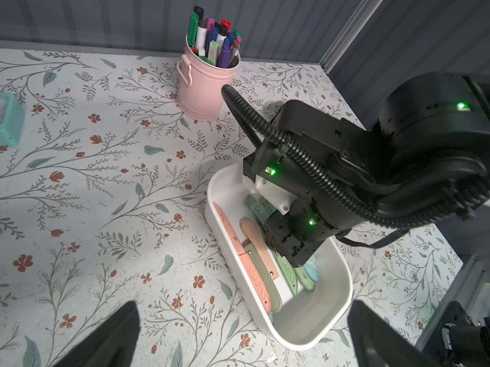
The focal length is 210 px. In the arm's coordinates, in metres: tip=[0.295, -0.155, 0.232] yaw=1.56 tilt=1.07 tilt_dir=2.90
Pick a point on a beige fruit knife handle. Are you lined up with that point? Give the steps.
Beige fruit knife handle: at (248, 227)
Where the gripper would land if it went straight down: (176, 323)
Offset right in the image ≈ 0.096 m
Offset up in the image ≈ 0.131 m
Image right, in the arm's axes = (cos(yaw), sin(yaw)) = (cos(1.56), sin(1.56)) = (0.011, 1.000)
Image up, in the arm's axes = (-sin(yaw), cos(yaw)) = (-1.000, 0.011)
Move = offset right × image right + offset up × image up = 0.096 × (0.011, 1.000) + 0.131 × (-1.000, 0.011) = (-0.130, 0.097) m
Target = tip + move = (0.295, -0.155) + (-0.130, 0.097) = (0.165, -0.058) m
Length of the move = √((-0.130)² + 0.097²) = 0.162 m
Lined up (within 0.02 m)? 0.162 ≥ 0.02, so no
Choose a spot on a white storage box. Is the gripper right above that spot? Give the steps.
White storage box: at (309, 313)
Where the gripper would land if it went straight down: (176, 323)
Offset right in the image ≈ 0.185 m
Offset up in the image ≈ 0.013 m
Image right, in the arm's axes = (cos(yaw), sin(yaw)) = (cos(1.56), sin(1.56)) = (0.011, 1.000)
Image up, in the arm's axes = (-sin(yaw), cos(yaw)) = (-1.000, 0.011)
Move = offset right × image right + offset up × image up = 0.185 × (0.011, 1.000) + 0.013 × (-1.000, 0.011) = (-0.011, 0.185) m
Target = tip + move = (0.295, -0.155) + (-0.011, 0.185) = (0.284, 0.030) m
Length of the move = √((-0.011)² + 0.185²) = 0.185 m
Lined up (within 0.02 m)? 0.185 ≥ 0.02, so no
